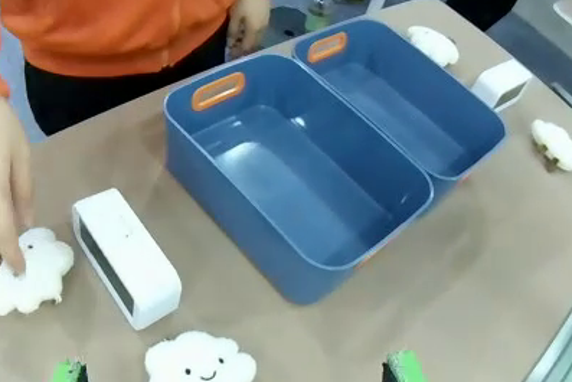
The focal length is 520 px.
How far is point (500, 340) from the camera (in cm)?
57.1
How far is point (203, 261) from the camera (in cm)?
56.5
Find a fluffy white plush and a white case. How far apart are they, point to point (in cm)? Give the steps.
Fluffy white plush: pixel (198, 368), depth ≈ 45.1 cm
White case: pixel (137, 273), depth ≈ 46.6 cm
Difference across the image ≈ 10.0 cm
Depth difference = 46.6 - 45.1 = 1.5 cm
Distance = √(difference across the image² + depth difference²) = √(10.0² + 1.5²) = 10.1 cm
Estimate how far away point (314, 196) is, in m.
0.633
